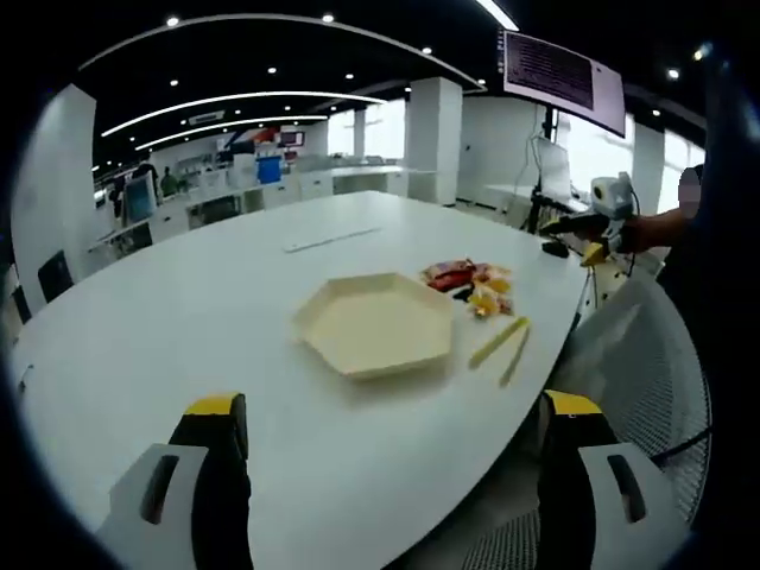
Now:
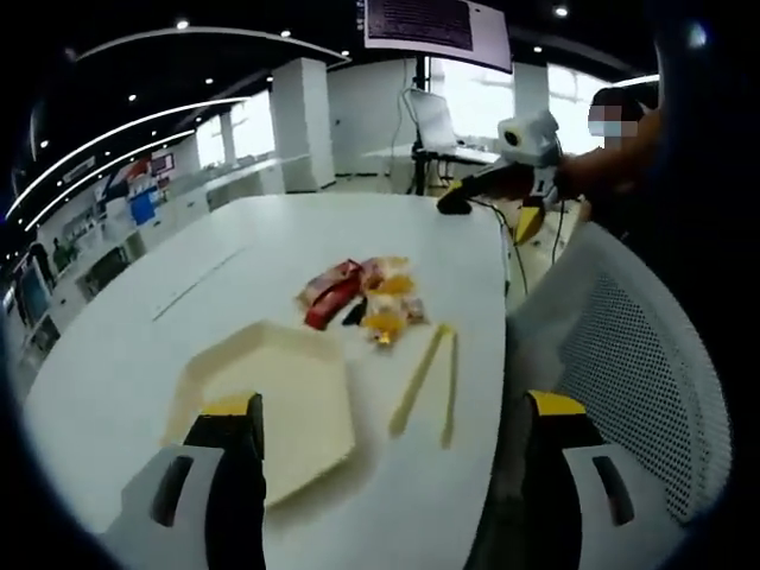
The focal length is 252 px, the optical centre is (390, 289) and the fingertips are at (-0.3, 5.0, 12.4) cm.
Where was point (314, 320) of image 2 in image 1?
[433, 287]
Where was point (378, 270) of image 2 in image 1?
[487, 272]
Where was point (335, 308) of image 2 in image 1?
[450, 285]
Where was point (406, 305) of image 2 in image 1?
[501, 300]
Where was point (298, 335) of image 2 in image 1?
[424, 289]
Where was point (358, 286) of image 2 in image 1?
[469, 278]
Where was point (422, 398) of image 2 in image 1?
[495, 354]
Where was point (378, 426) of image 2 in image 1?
[461, 360]
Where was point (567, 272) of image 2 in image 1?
[619, 302]
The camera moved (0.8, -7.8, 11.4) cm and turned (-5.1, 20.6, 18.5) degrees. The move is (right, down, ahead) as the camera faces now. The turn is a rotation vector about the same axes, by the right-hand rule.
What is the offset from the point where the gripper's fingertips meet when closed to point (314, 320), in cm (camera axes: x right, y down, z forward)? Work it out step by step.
Match in image 1: (433, 287)
Lens distortion: small
Corrected for the turn = (433, 287) rotated by (5.1, -20.6, -18.5) degrees = (336, 266)
Disparity in y = 266 − 320 = -54 px
Pixels from centre = 266 − 289 = -23 px
Depth = (focal length × move down − pixels from centre × move ahead) / disparity = (252 × (-7.8) − (-23) × 11.4) / (-54) = (-1965.6 − (-262.2)) / (-54) = -1703.4 / (-54) = 31.5 cm
Right of the camera ≈ -9.9 cm
Down from the camera ≈ 4.0 cm
From the fingertips = (right, down, depth) − fingertips = (-9.9, 4.0, 31.5) − (-0.3, 5.0, 12.4) = (-9.6, -1.0, 19.1) cm
Between the fingers? no
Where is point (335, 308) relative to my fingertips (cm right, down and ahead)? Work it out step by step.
Match in image 1: (450, 285)
Lens distortion: small
Corrected for the turn = (450, 285) rotated by (5.1, -20.6, -18.5) degrees = (352, 259)
Disparity in y = 259 − 308 = -49 px
Pixels from centre = 259 − 289 = -30 px
Depth = (focal length × move down − pixels from centre × move ahead) / disparity = (252 × (-7.8) − (-30) × 11.4) / (-49) = (-1965.6 − (-342)) / (-49) = -1623.6 / (-49) = 33.1 cm
Right of the camera = (x − centre x) × depth / focal length = (335 − 390) × 33.1 / 252 = -7.2 cm
Down from the camera = (y − centre y) × depth / focal length = (308 − 289) × 33.1 / 252 = 2.5 cm
From the fingertips = (right, down, depth) − fingertips = (-7.2, 2.5, 33.1) − (-0.3, 5.0, 12.4) = (-6.9, -2.5, 20.7) cm
Between the fingers? no
